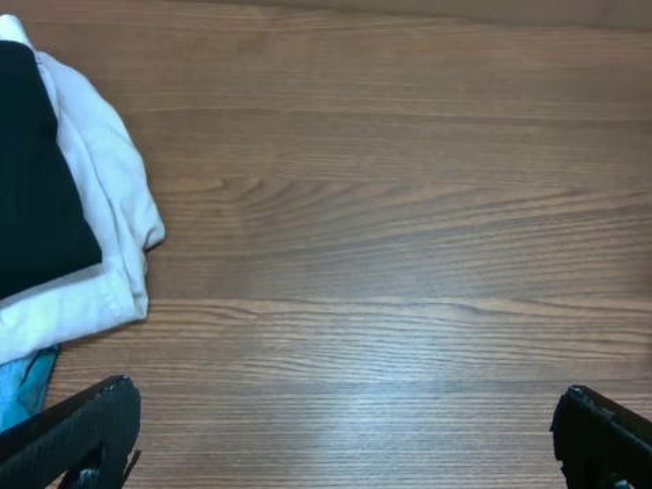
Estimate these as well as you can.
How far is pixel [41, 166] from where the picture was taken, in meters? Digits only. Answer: 0.314
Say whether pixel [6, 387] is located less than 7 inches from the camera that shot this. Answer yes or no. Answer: no
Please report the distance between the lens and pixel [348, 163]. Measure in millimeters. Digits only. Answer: 449
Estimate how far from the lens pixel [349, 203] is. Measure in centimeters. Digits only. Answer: 42.9
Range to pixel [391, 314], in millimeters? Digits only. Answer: 383
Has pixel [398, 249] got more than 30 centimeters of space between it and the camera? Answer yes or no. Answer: yes
